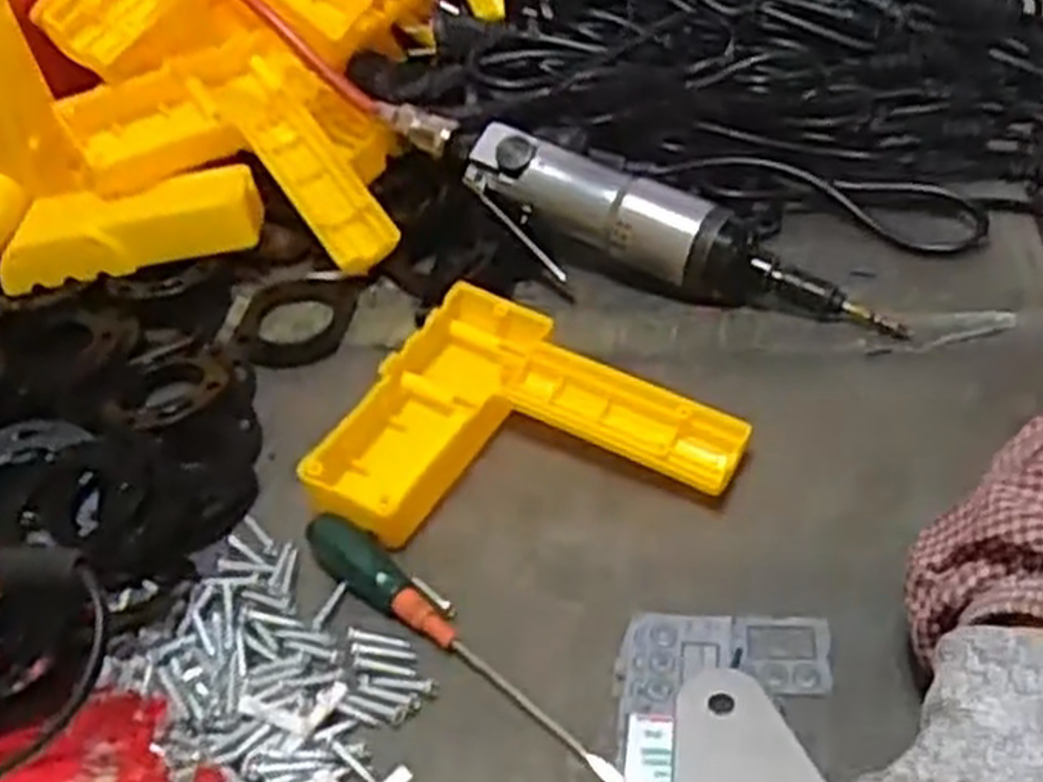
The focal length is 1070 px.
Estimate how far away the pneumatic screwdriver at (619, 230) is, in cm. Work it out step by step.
Edge pixels: (378, 110), (909, 337)
Real span parallel to the image plane ≈ 27.1 cm
Apparent span = sqrt((909 - 378)^2 + (337 - 110)^2) = 577 px
Distance = focal length * real span / apparent span = 1070 * 27.1 / 577 = 50.3 cm
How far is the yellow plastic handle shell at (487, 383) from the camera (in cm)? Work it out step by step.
Edge pixels: (299, 463), (744, 460)
Real span parallel to the image plane ≈ 18.2 cm
Apparent span = sqrt((744 - 299)^2 + (463 - 460)^2) = 445 px
Distance = focal length * real span / apparent span = 1070 * 18.2 / 445 = 43.8 cm
